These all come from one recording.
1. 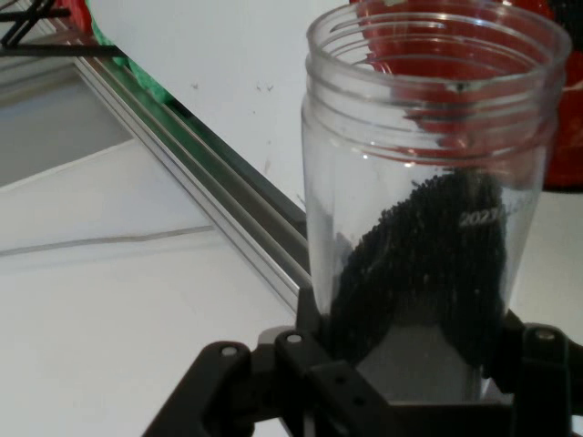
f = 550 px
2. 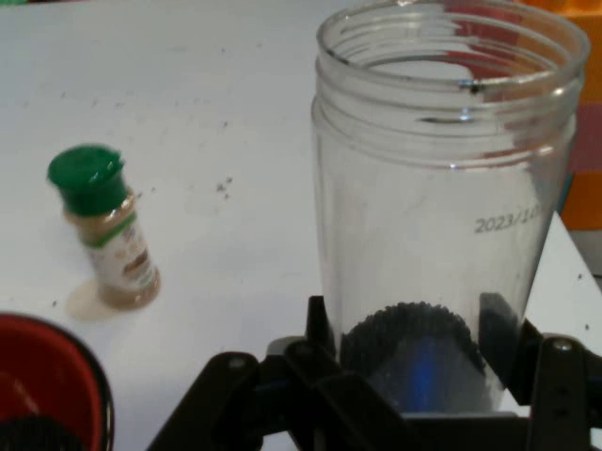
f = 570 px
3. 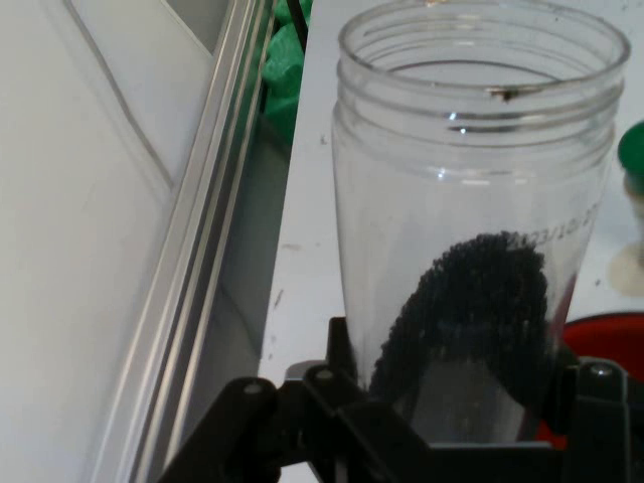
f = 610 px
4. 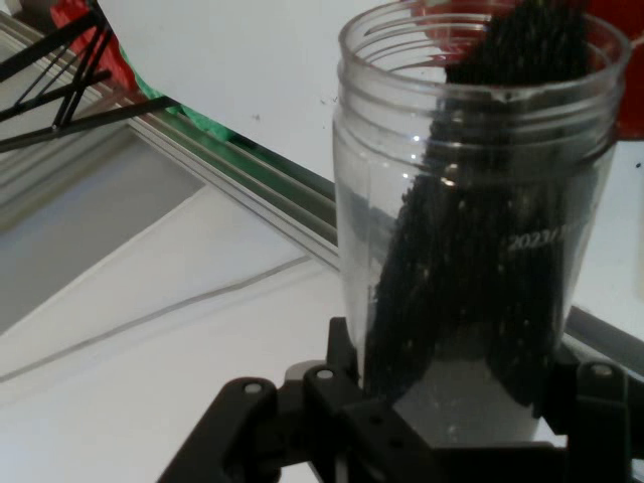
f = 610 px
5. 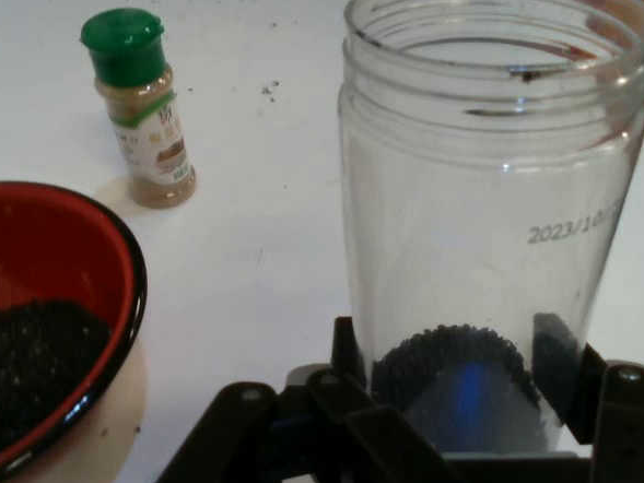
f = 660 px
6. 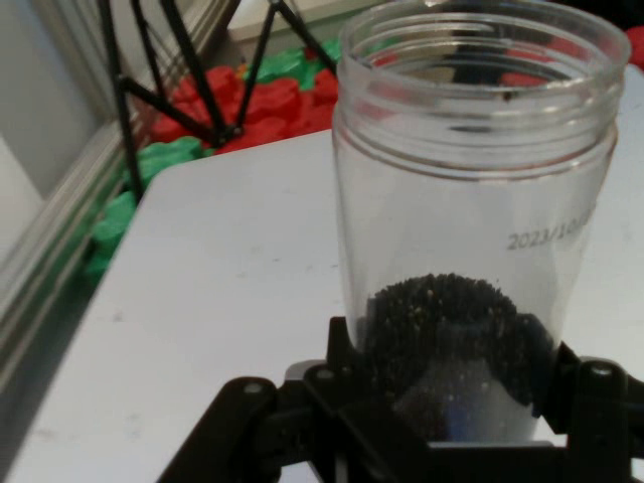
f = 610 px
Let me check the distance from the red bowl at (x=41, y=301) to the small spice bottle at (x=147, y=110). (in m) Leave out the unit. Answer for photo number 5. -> 0.105
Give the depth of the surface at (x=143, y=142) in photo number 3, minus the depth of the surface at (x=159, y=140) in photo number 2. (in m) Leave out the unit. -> 0.254
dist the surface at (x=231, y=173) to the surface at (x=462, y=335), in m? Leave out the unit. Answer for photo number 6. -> 0.654
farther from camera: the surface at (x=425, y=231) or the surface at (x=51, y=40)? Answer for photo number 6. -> surface at (x=51, y=40)
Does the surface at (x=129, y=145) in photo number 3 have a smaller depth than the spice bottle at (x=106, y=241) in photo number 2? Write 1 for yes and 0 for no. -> 0
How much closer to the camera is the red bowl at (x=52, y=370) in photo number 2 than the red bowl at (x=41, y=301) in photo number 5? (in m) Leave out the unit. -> 0.042
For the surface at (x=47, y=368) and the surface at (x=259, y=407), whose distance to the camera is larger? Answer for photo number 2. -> surface at (x=47, y=368)
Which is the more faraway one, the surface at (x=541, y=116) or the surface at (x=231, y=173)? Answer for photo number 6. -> surface at (x=231, y=173)
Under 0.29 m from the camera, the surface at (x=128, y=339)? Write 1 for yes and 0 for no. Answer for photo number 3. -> 0
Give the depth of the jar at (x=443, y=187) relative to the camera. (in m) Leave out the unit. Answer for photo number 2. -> 0.114
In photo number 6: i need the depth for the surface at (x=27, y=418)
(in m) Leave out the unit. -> 0.731
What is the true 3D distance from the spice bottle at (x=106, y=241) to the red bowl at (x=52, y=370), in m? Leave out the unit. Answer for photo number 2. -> 0.074
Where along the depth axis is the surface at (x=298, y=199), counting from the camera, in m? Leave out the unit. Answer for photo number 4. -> 0.746
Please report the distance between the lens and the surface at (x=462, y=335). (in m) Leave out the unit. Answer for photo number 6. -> 0.133
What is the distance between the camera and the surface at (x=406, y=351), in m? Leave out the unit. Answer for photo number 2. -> 0.143
